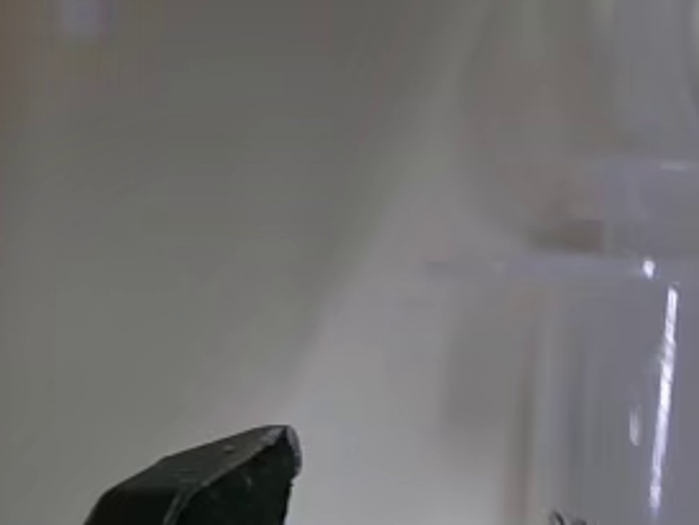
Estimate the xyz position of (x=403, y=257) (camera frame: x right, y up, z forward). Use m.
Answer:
(0.006, 0.000, 0.118)

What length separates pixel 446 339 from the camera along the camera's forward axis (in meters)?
0.12

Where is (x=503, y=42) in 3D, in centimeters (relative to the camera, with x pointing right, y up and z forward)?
(1.8, 2.5, 11.6)

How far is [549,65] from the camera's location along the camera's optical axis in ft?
0.38

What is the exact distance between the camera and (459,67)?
11.7 centimetres

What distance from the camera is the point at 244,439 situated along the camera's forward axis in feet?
0.31

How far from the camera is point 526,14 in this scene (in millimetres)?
116

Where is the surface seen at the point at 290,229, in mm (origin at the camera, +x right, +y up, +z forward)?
(-7, 4, 119)

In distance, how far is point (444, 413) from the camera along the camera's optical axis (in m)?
0.12

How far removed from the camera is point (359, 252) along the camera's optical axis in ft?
0.39

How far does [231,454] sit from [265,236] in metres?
0.04

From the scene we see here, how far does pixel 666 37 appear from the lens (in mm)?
113

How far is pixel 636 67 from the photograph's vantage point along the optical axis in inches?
4.45
